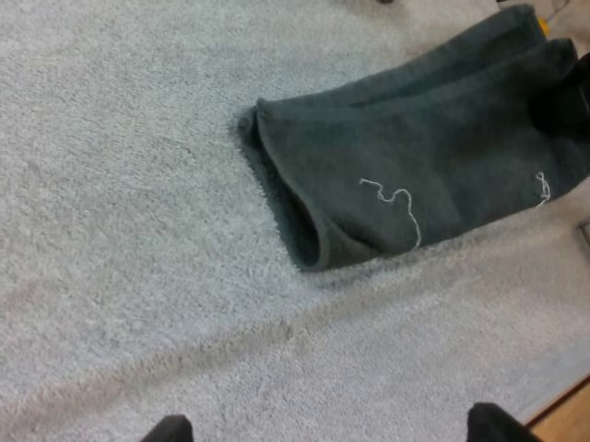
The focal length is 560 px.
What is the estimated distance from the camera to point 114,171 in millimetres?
303

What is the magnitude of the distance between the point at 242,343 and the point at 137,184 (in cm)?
10.5

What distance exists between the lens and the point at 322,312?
0.346m

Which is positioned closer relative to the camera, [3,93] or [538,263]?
[3,93]

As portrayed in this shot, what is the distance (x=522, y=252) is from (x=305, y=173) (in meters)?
0.223

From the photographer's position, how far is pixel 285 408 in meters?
0.308

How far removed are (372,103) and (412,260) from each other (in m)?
0.123

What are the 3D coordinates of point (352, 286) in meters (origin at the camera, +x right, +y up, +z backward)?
(0.029, -0.037, -0.367)

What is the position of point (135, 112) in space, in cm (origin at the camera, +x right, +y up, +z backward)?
(-9.8, 6.7, -32.3)

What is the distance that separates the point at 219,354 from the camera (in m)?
0.299

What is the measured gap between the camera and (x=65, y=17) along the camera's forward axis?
0.320 m

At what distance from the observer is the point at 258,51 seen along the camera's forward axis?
0.396 meters

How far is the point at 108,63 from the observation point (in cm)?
32.5

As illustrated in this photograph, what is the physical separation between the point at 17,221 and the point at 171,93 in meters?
0.122

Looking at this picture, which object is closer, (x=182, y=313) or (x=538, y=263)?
(x=182, y=313)

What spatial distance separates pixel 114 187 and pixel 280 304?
0.114 metres

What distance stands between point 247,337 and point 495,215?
0.248m

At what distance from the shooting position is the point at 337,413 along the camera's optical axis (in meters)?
0.325

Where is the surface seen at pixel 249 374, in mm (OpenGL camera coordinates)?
(-31, -78, -304)

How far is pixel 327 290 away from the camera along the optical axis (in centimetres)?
35.5

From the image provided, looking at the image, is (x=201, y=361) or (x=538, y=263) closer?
(x=201, y=361)
